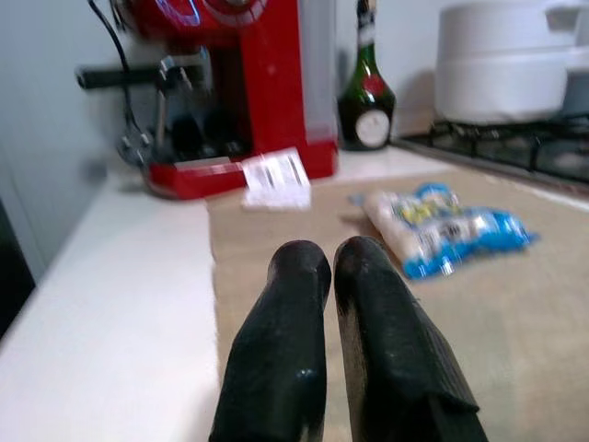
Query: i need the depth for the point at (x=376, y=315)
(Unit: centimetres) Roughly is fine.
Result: That's 7 cm.
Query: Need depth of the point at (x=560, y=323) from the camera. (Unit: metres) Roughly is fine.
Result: Looks like 0.20 m.
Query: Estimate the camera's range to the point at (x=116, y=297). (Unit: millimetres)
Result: Around 251 mm.
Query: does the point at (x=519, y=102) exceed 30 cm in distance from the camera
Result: Yes.
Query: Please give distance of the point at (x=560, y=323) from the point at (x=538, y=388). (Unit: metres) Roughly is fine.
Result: ~0.05 m
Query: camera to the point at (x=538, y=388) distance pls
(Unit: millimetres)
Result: Around 167 mm.
